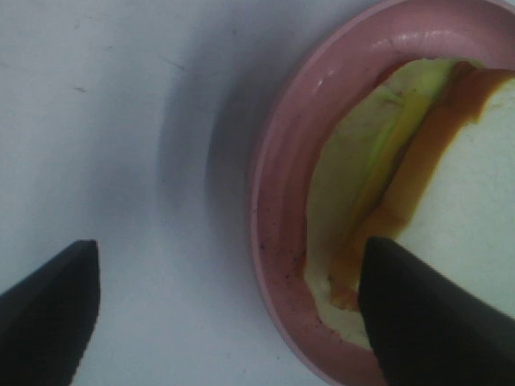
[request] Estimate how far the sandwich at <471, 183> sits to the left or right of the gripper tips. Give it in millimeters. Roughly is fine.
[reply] The lateral shift required before the jaws line up with the sandwich at <471, 183> is 109 mm right.
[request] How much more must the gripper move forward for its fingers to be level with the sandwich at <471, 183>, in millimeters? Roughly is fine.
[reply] The approach-axis offset between the TCP and the sandwich at <471, 183> is 79 mm.
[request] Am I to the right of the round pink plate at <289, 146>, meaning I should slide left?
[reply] no
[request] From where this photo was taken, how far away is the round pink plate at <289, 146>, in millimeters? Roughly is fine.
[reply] The round pink plate at <289, 146> sits 215 mm from the camera.
